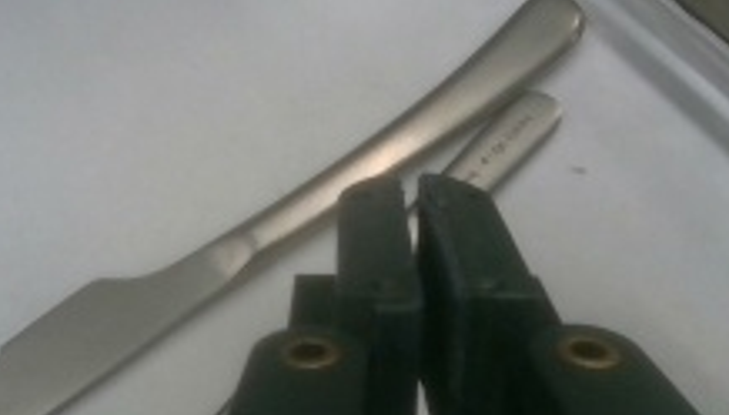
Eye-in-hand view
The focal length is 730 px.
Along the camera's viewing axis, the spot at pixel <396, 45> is 19 cm out.
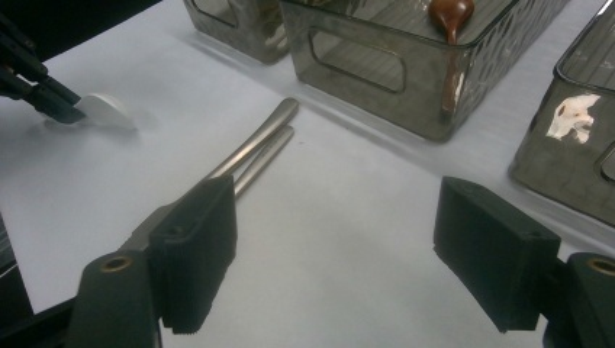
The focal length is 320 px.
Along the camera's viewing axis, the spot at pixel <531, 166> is 18 cm out.
